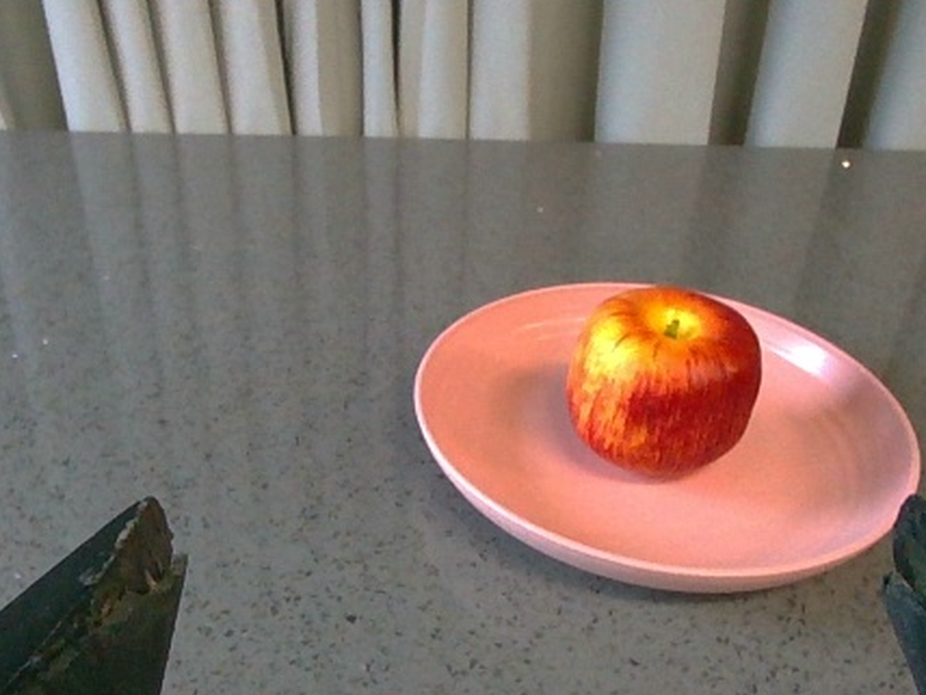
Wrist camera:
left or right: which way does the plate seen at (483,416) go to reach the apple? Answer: right
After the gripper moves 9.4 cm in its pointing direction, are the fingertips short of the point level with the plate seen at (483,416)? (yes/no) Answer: yes
